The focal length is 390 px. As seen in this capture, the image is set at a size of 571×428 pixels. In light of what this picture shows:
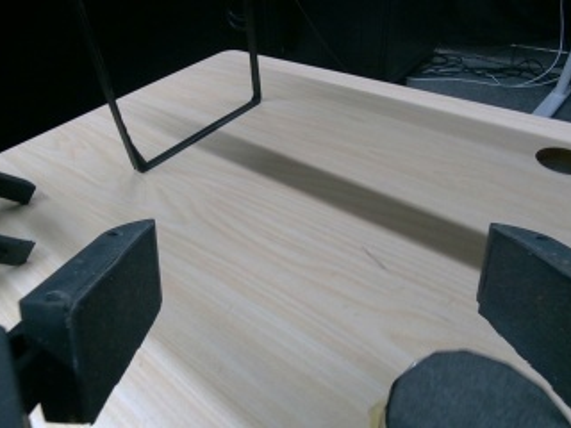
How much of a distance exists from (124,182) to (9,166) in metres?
0.159

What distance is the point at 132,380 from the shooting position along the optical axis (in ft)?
0.801

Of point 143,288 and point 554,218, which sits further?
point 554,218

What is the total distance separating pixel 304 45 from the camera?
6.006ft

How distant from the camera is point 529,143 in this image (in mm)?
410

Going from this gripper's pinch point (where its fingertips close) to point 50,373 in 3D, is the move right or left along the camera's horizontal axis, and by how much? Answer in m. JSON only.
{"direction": "left", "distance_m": 0.046}

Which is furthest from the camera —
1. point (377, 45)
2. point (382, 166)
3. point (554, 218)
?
point (377, 45)

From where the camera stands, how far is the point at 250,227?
342mm

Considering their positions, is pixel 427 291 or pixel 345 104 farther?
pixel 345 104

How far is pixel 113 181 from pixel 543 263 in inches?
16.28

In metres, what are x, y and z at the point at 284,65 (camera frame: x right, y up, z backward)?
(-0.001, 0.240, -0.622)

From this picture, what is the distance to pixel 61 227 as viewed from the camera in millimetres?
361

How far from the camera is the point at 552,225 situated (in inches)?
12.58

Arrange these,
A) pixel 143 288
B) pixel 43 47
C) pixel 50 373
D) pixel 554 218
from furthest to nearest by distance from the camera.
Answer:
pixel 43 47, pixel 554 218, pixel 143 288, pixel 50 373

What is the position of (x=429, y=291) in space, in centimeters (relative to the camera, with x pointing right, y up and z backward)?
(10.3, -5.6, -27.9)

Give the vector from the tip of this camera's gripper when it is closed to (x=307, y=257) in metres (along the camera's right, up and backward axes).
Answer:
(0.010, -0.029, -0.199)

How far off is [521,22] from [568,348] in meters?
2.328

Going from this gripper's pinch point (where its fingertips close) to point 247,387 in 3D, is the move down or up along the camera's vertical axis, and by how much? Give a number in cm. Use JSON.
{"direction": "down", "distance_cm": 10.0}

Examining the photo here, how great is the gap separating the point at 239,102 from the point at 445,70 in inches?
74.33

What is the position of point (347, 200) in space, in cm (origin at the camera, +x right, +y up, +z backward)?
(5.7, 1.2, -36.1)

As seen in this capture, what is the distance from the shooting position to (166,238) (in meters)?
0.340

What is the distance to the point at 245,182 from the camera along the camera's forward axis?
392 millimetres

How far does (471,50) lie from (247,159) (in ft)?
7.036

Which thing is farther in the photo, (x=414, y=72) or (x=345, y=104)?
(x=414, y=72)

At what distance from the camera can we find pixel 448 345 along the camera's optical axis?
0.247 metres

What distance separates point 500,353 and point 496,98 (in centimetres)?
188.0

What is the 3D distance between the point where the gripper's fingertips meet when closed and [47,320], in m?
0.070
